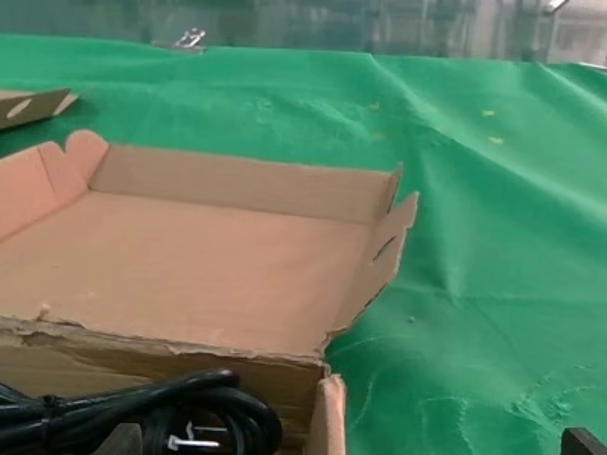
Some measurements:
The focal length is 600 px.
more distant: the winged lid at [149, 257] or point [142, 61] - point [142, 61]
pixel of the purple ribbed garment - no purple ribbed garment visible
